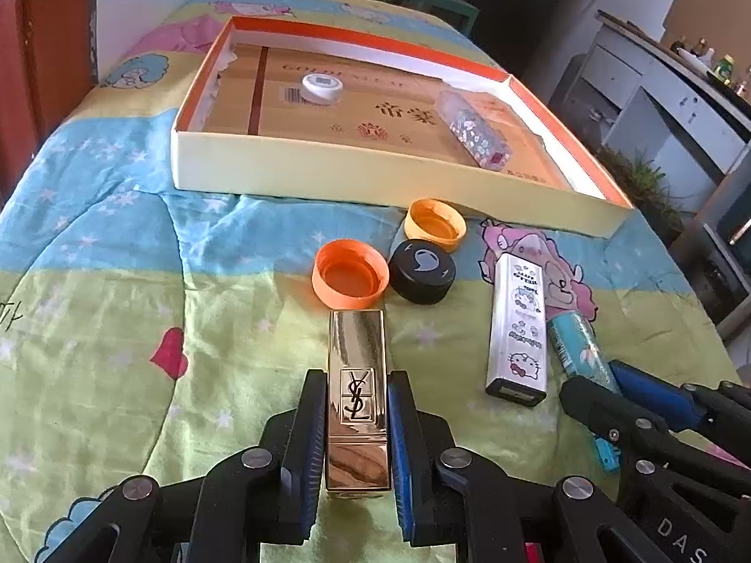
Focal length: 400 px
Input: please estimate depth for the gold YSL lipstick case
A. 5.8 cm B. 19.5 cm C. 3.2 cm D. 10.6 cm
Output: D
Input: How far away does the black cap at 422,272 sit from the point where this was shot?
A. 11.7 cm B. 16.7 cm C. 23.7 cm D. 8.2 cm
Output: B
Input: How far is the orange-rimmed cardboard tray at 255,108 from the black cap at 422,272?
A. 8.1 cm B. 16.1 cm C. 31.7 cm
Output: B
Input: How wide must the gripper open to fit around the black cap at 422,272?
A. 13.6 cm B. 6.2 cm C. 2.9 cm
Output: C
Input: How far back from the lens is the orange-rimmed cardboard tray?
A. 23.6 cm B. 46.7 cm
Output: A
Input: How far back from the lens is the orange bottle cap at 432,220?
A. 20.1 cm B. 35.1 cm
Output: A
